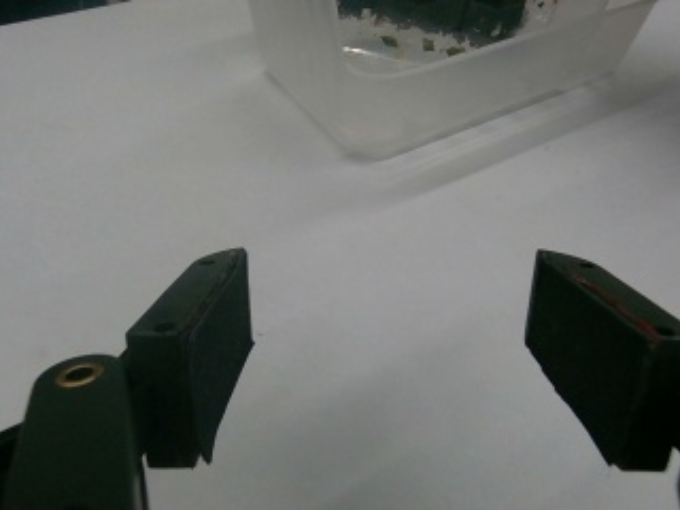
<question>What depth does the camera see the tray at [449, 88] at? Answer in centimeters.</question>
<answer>It's 22.4 cm away.</answer>
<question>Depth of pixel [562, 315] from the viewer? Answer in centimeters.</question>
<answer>About 8.8 cm from the camera.</answer>
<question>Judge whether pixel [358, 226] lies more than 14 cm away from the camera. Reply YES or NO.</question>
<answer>YES</answer>
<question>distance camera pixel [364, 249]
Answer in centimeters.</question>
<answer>It's 19.8 cm away.</answer>
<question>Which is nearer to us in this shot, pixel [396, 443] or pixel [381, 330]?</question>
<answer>Pixel [396, 443], by the look of it.</answer>
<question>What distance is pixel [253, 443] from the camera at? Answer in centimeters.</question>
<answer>Close to 14.5 cm.</answer>
